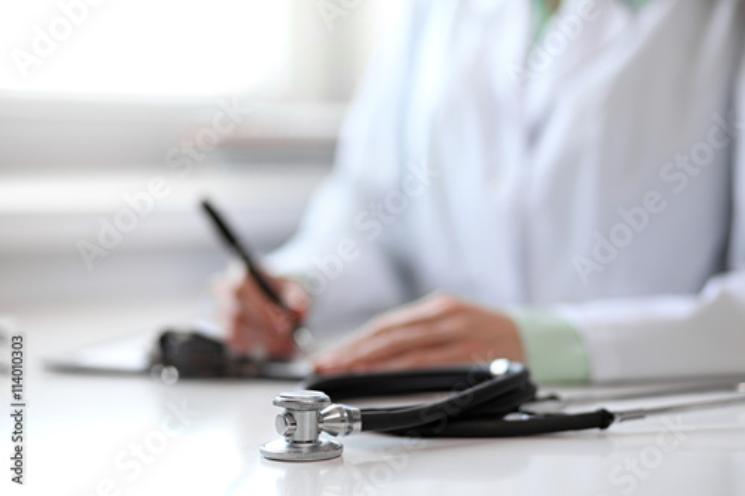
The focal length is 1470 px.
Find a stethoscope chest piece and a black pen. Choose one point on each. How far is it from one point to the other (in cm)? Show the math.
Stethoscope chest piece: pixel (301, 429), depth ≈ 80.5 cm
Black pen: pixel (243, 253), depth ≈ 117.5 cm
Offset across the image ≈ 11.4 cm
Depth offset = 117.5 − 80.5 = 37.0 cm
Distance = √(offset across the image² + depth offset²) = √(11.4² + 37.0²) = 38.7 cm
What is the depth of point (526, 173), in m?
1.322
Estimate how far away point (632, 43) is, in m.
1.265
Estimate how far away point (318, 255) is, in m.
1.393
